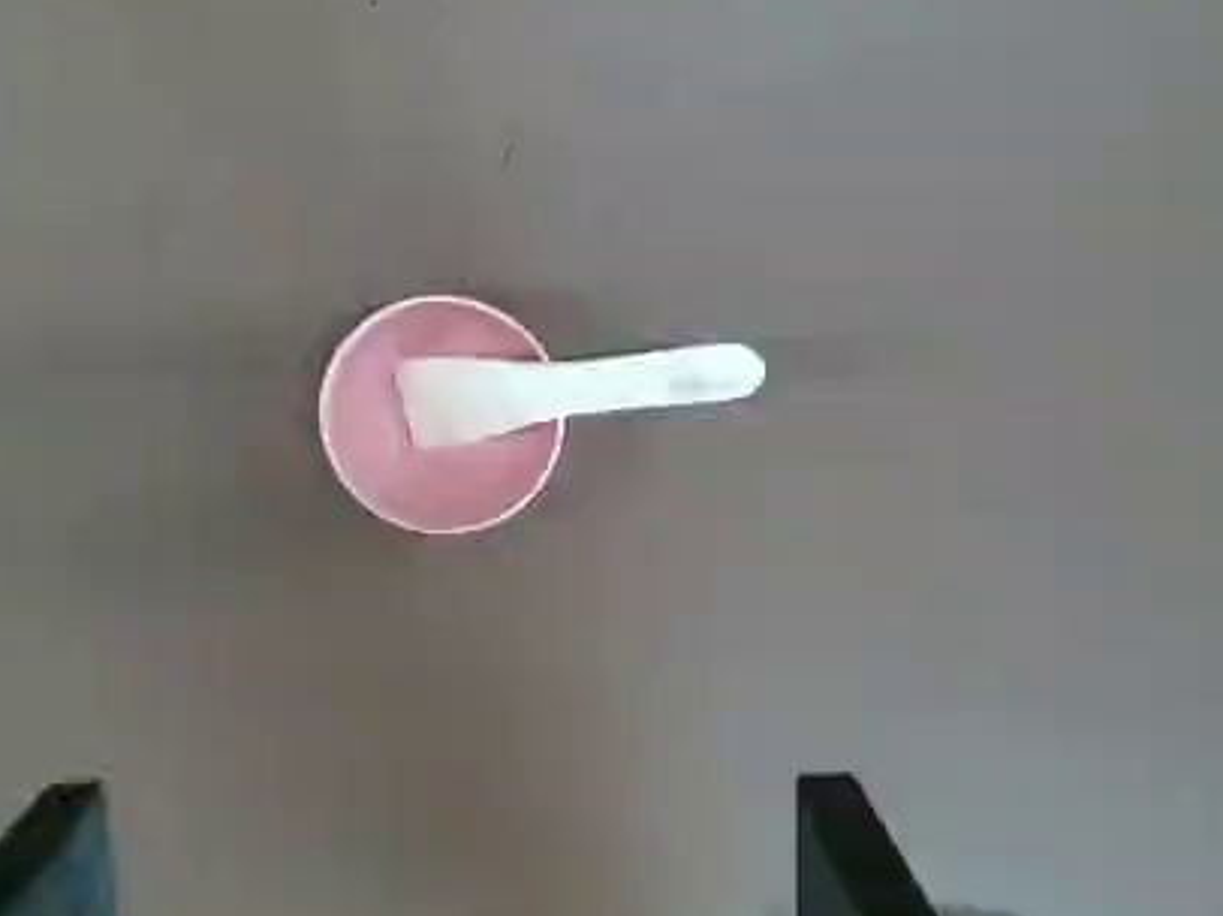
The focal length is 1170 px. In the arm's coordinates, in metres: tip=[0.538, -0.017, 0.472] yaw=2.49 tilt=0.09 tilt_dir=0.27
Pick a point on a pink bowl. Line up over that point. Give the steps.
Pink bowl: pixel (426, 492)
Going straight down, the gripper lands at: (560, 319)
Offset right in the picture ≈ -0.068 m
Offset up in the picture ≈ -0.083 m
Picture right, in the arm's axes = (cos(yaw), sin(yaw)) = (cos(2.49), sin(2.49)) = (-0.795, 0.606)
Picture up, in the arm's axes = (-sin(yaw), cos(yaw)) = (-0.606, -0.795)
Move = offset right · picture right + offset up · picture up = -0.068 · (-0.795, 0.606) + (-0.083) · (-0.606, -0.795) = (0.104, 0.025) m
New position = tip + move = (0.538, -0.017) + (0.104, 0.025) = (0.642, 0.008) m
Distance to move = √(0.104² + 0.025²) = 0.107 m
Lined up before moving (within 0.02 m)? 0.107 ≥ 0.02, so no
